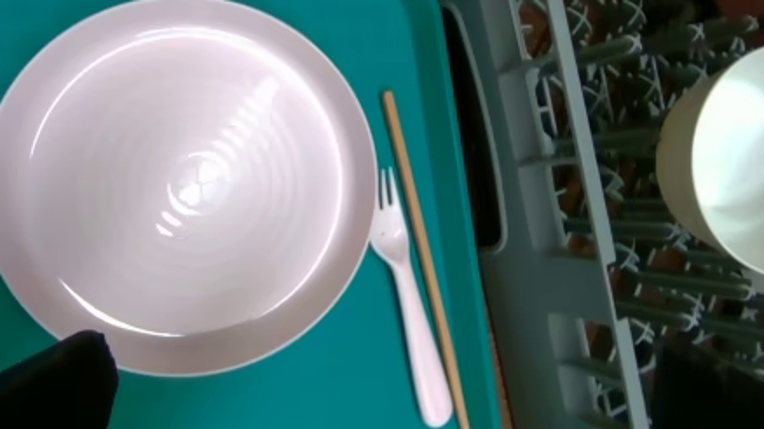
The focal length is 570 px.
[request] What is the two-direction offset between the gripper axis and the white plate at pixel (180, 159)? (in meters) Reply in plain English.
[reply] It's 0.10 metres left and 0.05 metres down in the gripper's frame.
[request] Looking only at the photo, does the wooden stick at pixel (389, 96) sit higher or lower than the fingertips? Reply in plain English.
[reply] The wooden stick at pixel (389, 96) is higher in the photo.
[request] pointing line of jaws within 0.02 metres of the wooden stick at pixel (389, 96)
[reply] no
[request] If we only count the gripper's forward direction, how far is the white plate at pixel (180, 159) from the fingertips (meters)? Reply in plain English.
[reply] Estimated 0.19 metres.
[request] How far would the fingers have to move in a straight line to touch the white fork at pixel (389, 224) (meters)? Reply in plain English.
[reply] Estimated at 0.24 metres.
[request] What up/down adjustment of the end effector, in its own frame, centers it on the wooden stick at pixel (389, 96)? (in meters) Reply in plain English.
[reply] Go 0.04 metres down.
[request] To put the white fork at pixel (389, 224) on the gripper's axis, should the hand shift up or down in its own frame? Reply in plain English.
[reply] For pointing at the white fork at pixel (389, 224), the required vertical shift in the gripper's own frame is down.
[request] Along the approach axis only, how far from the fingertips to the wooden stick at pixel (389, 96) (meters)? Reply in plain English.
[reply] I'd say 0.25 metres.
